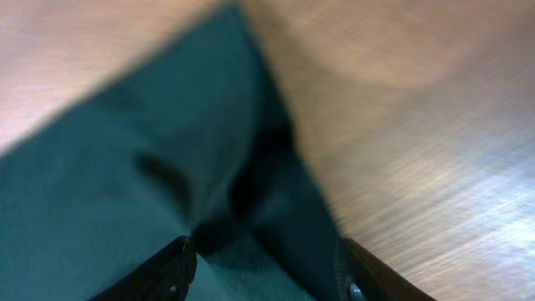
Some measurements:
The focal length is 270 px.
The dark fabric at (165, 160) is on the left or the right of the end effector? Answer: left
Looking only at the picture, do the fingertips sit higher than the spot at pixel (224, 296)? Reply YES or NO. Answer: YES
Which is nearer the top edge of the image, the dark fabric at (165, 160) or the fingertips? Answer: the dark fabric at (165, 160)
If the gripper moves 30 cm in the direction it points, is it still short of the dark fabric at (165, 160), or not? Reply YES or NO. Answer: NO
